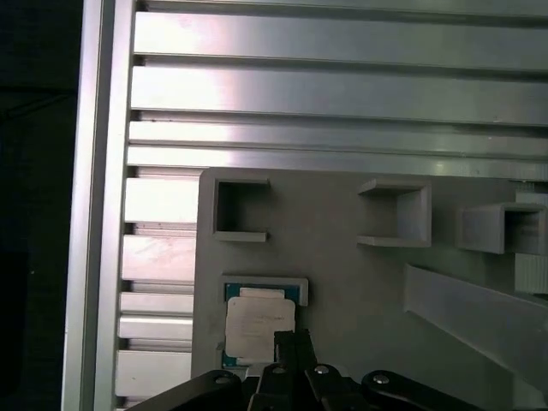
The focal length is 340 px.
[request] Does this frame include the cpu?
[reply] Yep.
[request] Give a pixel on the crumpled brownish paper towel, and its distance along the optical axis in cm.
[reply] No crumpled brownish paper towel in view.
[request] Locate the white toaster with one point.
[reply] White toaster not found.
